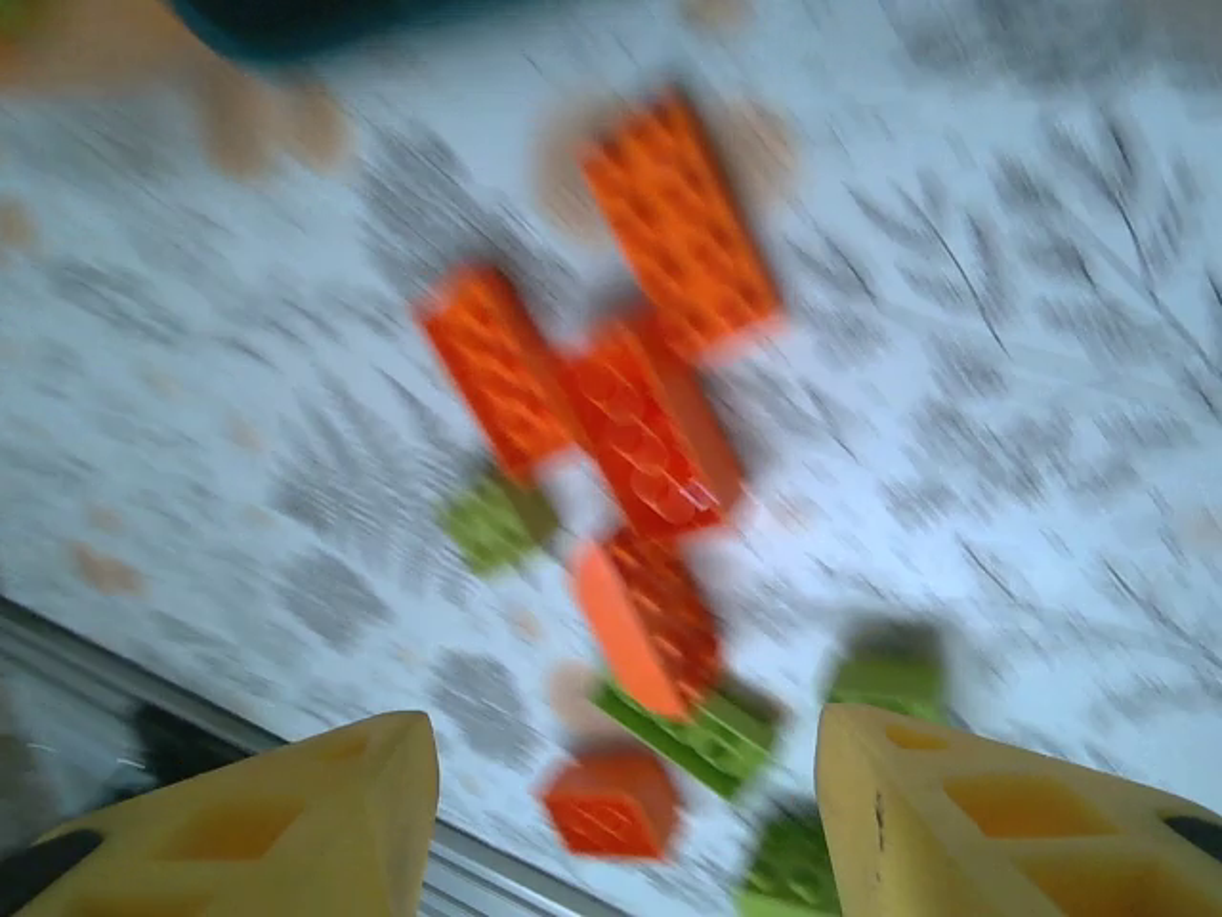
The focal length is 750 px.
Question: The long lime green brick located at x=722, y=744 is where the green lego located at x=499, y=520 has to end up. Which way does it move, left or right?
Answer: Right

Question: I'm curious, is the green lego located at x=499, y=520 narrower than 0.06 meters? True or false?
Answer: True

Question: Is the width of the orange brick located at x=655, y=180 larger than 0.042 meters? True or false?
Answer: False

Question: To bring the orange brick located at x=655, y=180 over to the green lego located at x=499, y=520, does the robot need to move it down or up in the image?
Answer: Down

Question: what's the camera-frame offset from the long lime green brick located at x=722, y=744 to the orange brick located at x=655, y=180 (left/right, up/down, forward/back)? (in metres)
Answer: 0.026 meters left, 0.166 meters up, 0.061 meters back

